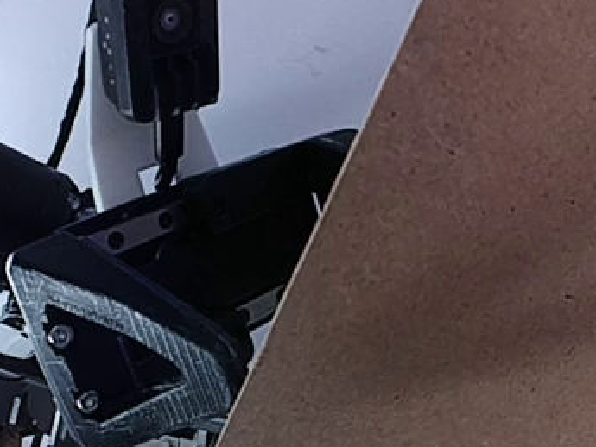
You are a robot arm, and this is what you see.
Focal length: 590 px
farther item, the spot at pixel (x=280, y=38) vs the spot at pixel (x=161, y=418): spot at pixel (x=280, y=38)
the spot at pixel (x=291, y=187) minus the spot at pixel (x=565, y=99) depth (mm): 128
depth to the spot at pixel (x=456, y=271) (mm): 99
the spot at pixel (x=280, y=38) distance from the spot at pixel (x=161, y=418) (mm): 591
straight-line distance the spot at pixel (x=456, y=271) to the spot at pixel (x=291, y=187) (mm): 121
camera range to the spot at pixel (x=363, y=102) (mm): 711
the spot at pixel (x=337, y=240) distance from viewpoint (mm): 98
